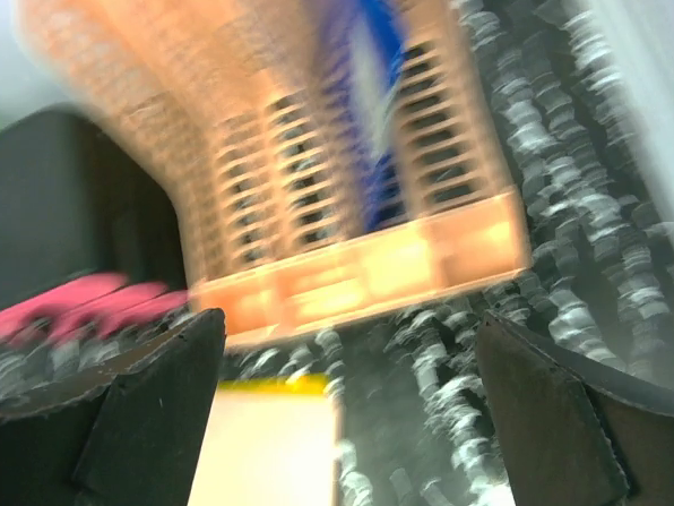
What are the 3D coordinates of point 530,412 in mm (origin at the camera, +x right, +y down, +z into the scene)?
(45, 37, 100)

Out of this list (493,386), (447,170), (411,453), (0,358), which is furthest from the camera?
(0,358)

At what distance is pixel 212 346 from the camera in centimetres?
13.8

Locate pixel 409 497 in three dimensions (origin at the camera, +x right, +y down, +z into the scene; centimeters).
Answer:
(7.5, 25.0, 44.3)

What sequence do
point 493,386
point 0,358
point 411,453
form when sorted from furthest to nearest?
point 0,358 > point 411,453 > point 493,386

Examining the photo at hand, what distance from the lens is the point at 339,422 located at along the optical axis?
48.0cm

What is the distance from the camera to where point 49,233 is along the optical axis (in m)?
0.42

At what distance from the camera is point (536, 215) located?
0.46 meters

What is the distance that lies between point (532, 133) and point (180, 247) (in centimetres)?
42.7

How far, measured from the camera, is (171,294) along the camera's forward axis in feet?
1.71

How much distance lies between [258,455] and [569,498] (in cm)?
46.9

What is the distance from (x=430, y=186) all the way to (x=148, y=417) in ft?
1.45

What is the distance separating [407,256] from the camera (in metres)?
0.46

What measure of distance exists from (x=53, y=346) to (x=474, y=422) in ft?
1.87

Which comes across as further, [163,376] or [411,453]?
[411,453]

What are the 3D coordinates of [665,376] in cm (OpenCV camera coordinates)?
(30.6, 11.5, 39.7)

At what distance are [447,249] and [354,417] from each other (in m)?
0.21

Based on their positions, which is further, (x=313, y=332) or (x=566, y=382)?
(x=313, y=332)

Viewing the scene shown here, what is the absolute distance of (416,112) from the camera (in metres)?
0.52

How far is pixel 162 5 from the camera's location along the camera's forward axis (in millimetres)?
472

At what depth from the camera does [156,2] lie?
0.47 m

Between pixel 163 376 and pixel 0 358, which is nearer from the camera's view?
pixel 163 376

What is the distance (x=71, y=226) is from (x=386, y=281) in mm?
305
